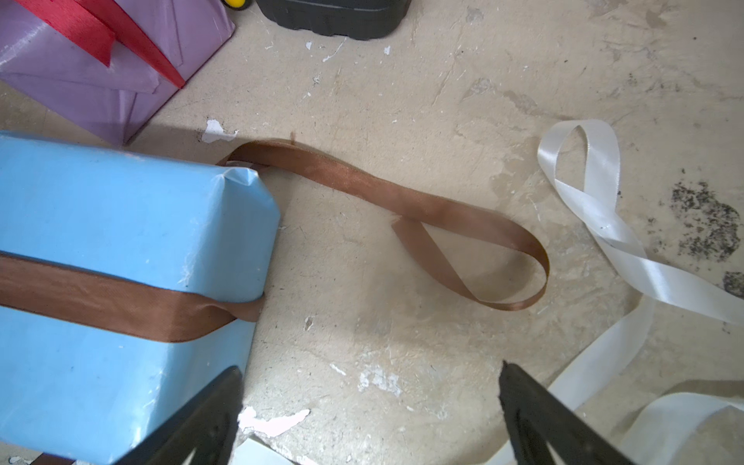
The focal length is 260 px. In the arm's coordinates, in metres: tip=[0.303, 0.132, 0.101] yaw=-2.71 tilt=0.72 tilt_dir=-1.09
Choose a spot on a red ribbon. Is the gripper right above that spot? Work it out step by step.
Red ribbon: at (94, 23)
Going straight down, the gripper lands at: (377, 344)
Gap right in the picture ≈ -0.176 m
Gap up in the picture ≈ 0.181 m
Picture right, in the arm's axes = (cos(yaw), sin(yaw)) = (cos(-2.71), sin(-2.71)) = (-0.908, -0.418)
Picture up, in the arm's axes = (-sin(yaw), cos(yaw)) = (0.418, -0.908)
Move = gap right × picture right + gap up × picture up = -0.176 × (-0.908, -0.418) + 0.181 × (0.418, -0.908) = (0.235, -0.091) m
Target = tip + move = (0.303, 0.132) + (0.235, -0.091) = (0.538, 0.041) m
Distance to move = √(0.235² + (-0.091)²) = 0.252 m
Lined up (within 0.02 m)? 0.252 ≥ 0.02, so no
